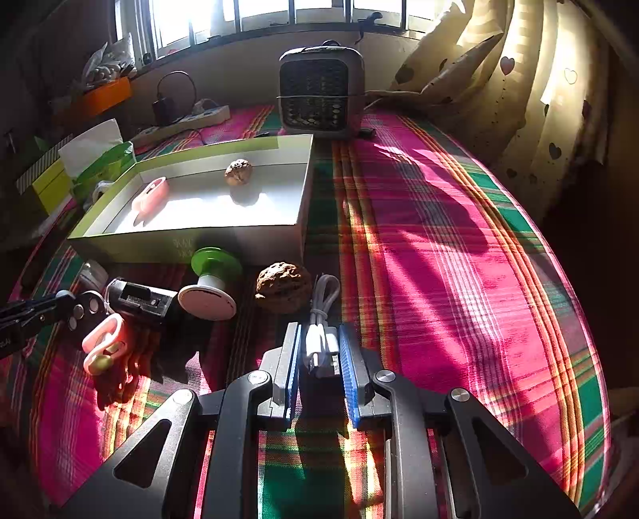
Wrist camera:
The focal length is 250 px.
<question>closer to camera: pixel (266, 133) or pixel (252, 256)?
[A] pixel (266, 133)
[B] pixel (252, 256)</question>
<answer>B</answer>
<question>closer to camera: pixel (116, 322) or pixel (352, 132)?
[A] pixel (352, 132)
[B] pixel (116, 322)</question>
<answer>B</answer>
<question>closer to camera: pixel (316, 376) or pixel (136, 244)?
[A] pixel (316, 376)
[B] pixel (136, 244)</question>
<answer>A</answer>
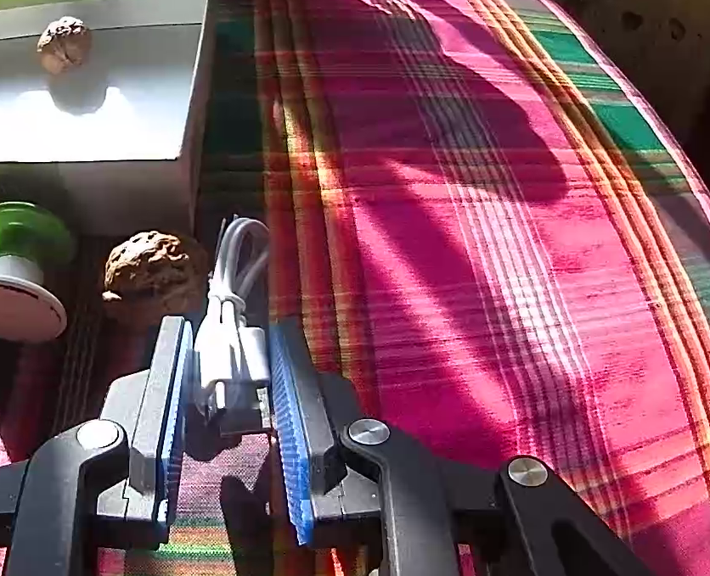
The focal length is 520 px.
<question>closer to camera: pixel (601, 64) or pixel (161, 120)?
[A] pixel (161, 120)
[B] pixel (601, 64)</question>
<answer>A</answer>
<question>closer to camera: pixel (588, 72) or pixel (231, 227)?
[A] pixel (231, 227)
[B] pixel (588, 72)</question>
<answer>A</answer>
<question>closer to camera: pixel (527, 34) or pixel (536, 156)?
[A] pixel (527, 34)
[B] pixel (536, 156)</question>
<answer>B</answer>
